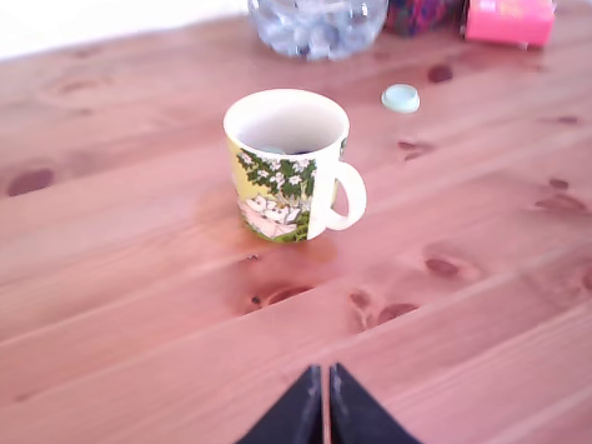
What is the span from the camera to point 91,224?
417 mm

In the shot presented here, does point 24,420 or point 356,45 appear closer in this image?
point 24,420

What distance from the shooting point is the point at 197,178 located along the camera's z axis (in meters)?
0.461

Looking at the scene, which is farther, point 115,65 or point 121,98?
point 115,65

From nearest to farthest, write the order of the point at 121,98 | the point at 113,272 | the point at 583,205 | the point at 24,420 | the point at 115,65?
the point at 24,420, the point at 113,272, the point at 583,205, the point at 121,98, the point at 115,65

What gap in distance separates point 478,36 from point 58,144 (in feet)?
1.520

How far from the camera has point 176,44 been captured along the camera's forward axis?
2.082ft

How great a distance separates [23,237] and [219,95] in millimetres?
234

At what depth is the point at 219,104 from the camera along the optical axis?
0.545 metres

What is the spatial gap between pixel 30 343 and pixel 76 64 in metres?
0.353

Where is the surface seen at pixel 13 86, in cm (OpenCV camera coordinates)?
(-27.2, -12.9, 55.7)

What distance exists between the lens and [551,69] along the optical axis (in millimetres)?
616

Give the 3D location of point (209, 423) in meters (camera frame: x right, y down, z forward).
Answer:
(-0.047, 0.110, 0.302)

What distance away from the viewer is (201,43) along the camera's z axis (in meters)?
0.639

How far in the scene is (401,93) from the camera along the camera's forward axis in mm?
565

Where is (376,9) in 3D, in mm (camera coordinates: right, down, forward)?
(83, -218, 597)

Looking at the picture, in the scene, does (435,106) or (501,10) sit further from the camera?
(501,10)

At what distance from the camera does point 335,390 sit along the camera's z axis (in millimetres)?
111

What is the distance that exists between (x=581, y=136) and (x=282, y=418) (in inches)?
20.08

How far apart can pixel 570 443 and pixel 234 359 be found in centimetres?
19.2

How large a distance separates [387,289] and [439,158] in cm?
16.4

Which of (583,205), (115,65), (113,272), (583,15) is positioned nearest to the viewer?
(113,272)

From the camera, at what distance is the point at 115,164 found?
1.545ft
